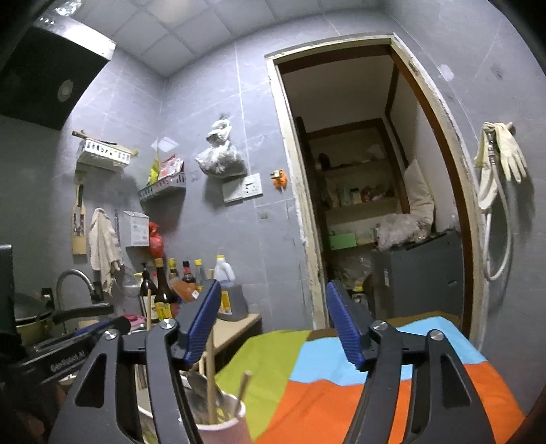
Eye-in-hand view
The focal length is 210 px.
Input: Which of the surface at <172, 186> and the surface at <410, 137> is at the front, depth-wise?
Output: the surface at <172, 186>
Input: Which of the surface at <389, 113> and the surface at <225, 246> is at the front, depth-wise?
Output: the surface at <225, 246>
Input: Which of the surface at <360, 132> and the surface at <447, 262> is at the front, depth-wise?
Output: the surface at <447, 262>
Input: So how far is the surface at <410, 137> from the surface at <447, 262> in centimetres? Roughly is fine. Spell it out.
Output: one hundred one centimetres
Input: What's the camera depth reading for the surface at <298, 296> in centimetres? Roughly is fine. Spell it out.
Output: seventy-five centimetres
